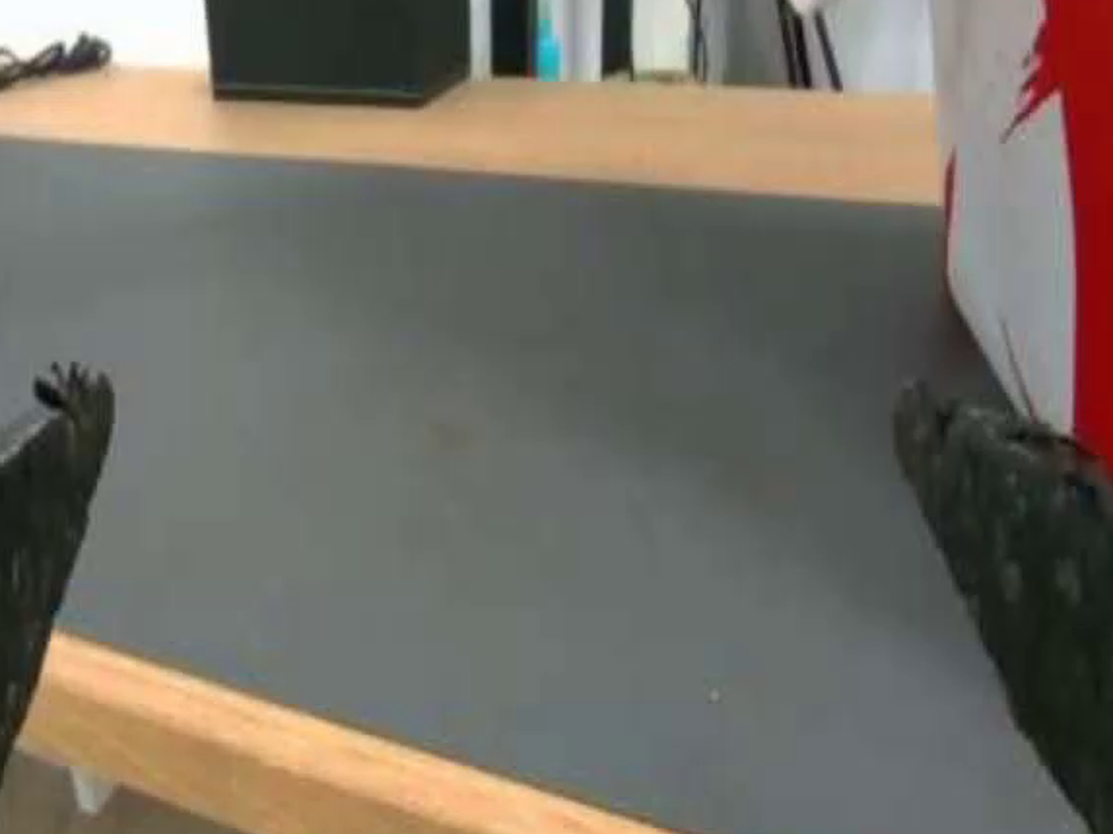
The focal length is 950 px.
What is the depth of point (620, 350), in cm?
41.2
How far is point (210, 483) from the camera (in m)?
0.357
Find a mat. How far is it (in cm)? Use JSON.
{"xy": [366, 352], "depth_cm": 42.8}
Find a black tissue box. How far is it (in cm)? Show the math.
Location: (337, 14)
Edges: (206, 23), (468, 17)
Apparent size = sqrt((468 - 206)^2 + (23 - 17)^2) = 262 px
True size: about 22.7 cm
Distance from the camera = focal length * true size / apparent size = 950 * 22.7 / 262 = 82.3 cm
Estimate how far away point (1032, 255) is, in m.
0.257
